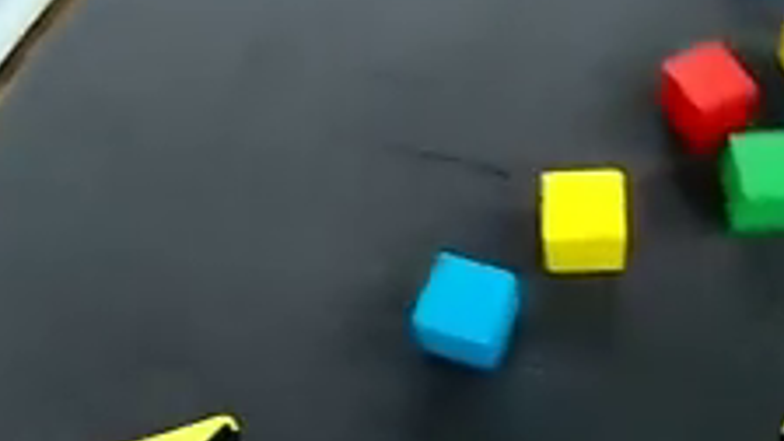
> Please check if the small blue cube at [467, 306]'s width goes beyond 2cm. Return a boolean.
True
> Does the yellow cube at [586, 201] measure wider than 8cm across? Return a boolean.
False
> Distance of the small blue cube at [467, 306] from the lens in centimetres?
It's roughly 26.7cm from the lens.
